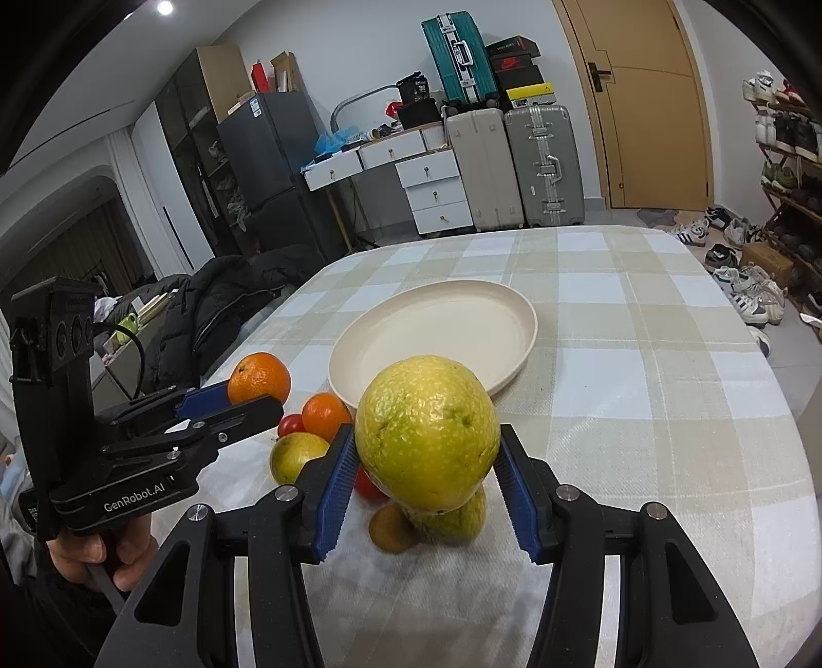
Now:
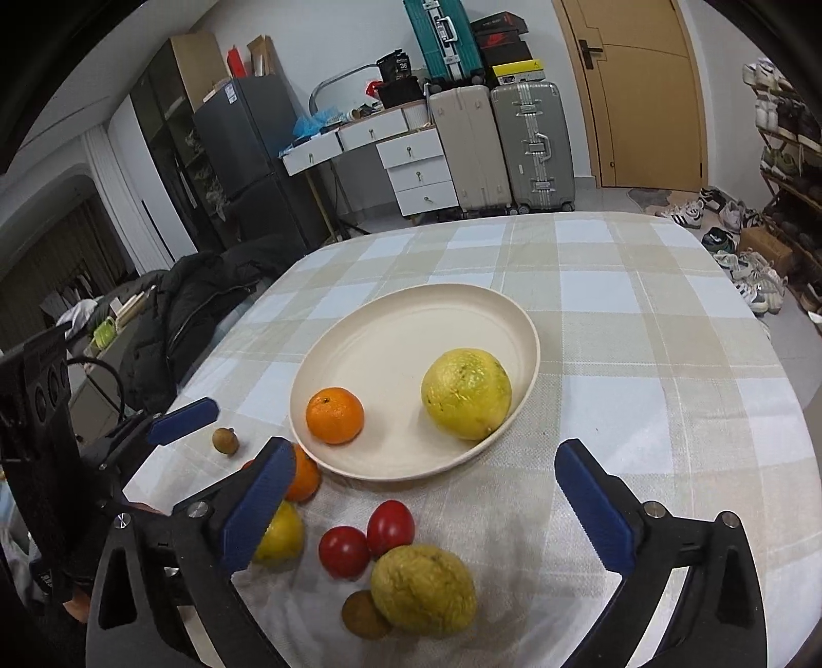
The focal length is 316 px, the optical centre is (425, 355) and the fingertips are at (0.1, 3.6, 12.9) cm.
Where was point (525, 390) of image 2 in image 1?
[525, 354]
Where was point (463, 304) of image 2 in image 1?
[476, 297]
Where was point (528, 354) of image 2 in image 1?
[528, 332]
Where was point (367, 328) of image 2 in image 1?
[394, 315]
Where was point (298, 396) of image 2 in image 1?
[335, 367]
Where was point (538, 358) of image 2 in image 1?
[536, 334]
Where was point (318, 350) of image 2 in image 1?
[350, 333]
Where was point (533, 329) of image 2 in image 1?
[533, 313]
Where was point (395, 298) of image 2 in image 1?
[418, 291]
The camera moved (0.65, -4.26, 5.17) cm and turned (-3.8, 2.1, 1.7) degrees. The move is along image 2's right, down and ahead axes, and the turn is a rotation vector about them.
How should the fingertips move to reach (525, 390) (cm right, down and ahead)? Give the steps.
Match in image 1: (525, 354)
Lens distortion: small
With the camera's turn undone = (525, 354) rotated by (3.8, -2.1, -1.7) degrees = (512, 330)
Disparity in y = 330 - 390 = -60 px
Pixels from centre = 330 - 355 = -25 px
Depth = (focal length × move down - pixels from centre × move ahead) / disparity = (316 × (-4.26) - (-25) × 5.17) / (-60) = (-1346.16 - (-129.25)) / (-60) = -1216.91 / (-60) = 20.3 cm
Right of the camera ≈ 6.7 cm
Down from the camera ≈ 2.4 cm
From the fingertips = (right, down, depth) - fingertips = (6.7, 2.4, 20.3) - (0.1, 3.6, 12.9) = (6.6, -1.2, 7.4) cm
Is that point where the fingertips would close? no
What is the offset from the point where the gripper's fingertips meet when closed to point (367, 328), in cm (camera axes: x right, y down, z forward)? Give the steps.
Match in image 1: (394, 315)
Lens distortion: small
With the camera's turn undone = (394, 315) rotated by (3.8, -2.1, -1.7) degrees = (380, 294)
Disparity in y = 294 - 328 = -34 px
Pixels from centre = 294 - 355 = -61 px
Depth = (focal length × move down - pixels from centre × move ahead) / disparity = (316 × (-4.26) - (-61) × 5.17) / (-34) = (-1346.16 - (-315.37)) / (-34) = -1030.79 / (-34) = 30.3 cm
Right of the camera = (x - centre x) × depth / focal length = (367 - 425) × 30.3 / 316 = -5.6 cm
Down from the camera = (y - centre y) × depth / focal length = (328 - 355) × 30.3 / 316 = -2.6 cm
From the fingertips = (right, down, depth) - fingertips = (-5.6, -2.6, 30.3) - (0.1, 3.6, 12.9) = (-5.7, -6.2, 17.4) cm
Is that point where the fingertips would close? no
